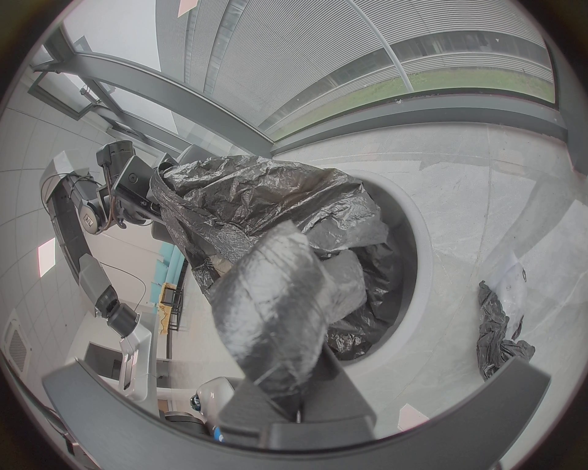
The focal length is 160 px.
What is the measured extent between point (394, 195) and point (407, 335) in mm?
107

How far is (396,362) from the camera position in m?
0.23

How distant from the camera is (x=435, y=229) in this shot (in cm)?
25.6

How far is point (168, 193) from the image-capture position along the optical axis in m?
0.12

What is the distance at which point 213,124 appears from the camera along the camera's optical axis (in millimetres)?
808

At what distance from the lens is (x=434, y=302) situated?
21.9 cm

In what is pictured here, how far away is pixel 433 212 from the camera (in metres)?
0.27

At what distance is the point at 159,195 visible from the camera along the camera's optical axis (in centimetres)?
12.8

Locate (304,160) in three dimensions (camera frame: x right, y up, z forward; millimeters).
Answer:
(55, 377, 744)

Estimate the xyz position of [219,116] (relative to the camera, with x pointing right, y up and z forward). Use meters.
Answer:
(-0.468, 0.761, 0.802)

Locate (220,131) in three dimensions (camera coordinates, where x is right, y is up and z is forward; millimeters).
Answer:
(-469, 669, 850)

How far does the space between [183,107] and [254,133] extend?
0.49 metres

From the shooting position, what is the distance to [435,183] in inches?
10.73

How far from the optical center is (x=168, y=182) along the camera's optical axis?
12.7 centimetres
